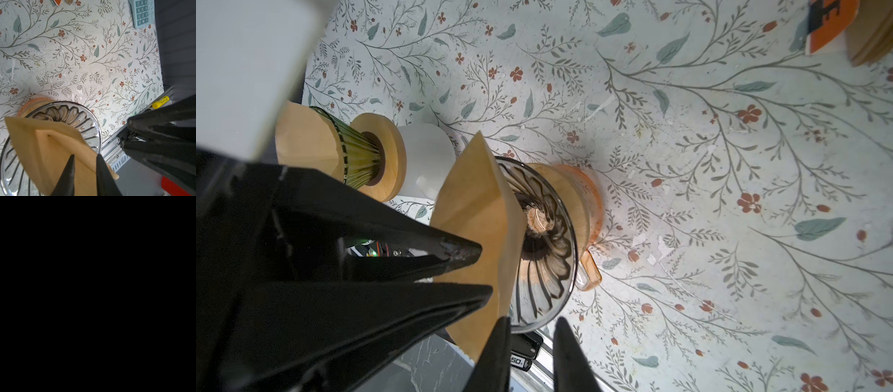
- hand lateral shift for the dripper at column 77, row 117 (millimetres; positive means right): -8
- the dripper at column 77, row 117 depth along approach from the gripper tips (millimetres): 49
